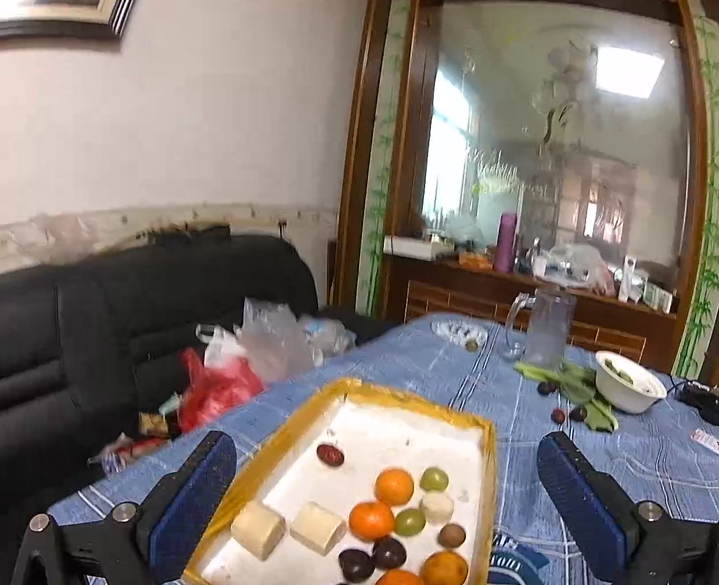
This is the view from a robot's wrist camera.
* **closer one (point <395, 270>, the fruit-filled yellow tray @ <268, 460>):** fruit-filled yellow tray @ <268, 460>
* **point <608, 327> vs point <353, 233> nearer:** point <608, 327>
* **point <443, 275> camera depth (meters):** 1.36
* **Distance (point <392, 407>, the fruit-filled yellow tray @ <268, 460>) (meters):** 0.17
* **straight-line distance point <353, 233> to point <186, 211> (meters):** 0.78
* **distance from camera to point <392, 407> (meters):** 0.39
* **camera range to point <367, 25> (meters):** 1.41
